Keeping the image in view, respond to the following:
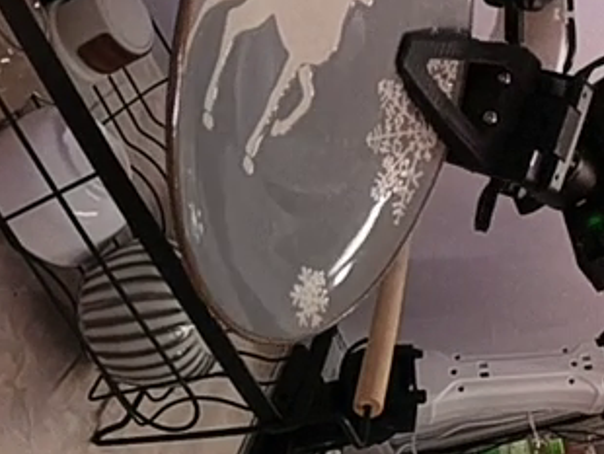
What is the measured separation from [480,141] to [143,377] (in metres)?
0.245

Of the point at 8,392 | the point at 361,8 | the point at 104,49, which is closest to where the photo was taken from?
the point at 361,8

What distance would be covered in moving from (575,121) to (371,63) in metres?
0.123

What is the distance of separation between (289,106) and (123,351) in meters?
0.234

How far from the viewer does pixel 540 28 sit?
347 mm

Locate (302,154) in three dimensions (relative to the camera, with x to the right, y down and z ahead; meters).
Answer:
(0.000, -0.026, 0.249)

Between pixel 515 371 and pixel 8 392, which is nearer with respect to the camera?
pixel 8 392

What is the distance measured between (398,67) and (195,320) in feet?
0.541

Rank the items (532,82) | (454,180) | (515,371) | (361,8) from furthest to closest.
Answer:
(454,180) → (515,371) → (532,82) → (361,8)

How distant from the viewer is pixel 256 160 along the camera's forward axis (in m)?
0.221

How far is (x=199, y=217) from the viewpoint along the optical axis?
19.2 centimetres

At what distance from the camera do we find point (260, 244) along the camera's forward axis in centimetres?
23.4

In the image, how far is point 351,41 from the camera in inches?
10.16

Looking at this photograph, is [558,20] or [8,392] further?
[8,392]

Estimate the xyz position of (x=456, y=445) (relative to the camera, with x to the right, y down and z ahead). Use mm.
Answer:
(220, 301, 915)

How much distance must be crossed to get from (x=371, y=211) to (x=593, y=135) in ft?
0.589

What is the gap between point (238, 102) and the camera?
203 millimetres

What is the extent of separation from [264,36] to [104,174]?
148 millimetres

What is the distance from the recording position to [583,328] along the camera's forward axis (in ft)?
2.646

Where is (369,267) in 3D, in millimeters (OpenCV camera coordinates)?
(29, 18, 299)

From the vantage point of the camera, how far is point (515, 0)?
1.110 ft

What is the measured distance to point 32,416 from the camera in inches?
16.07

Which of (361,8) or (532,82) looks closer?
(361,8)
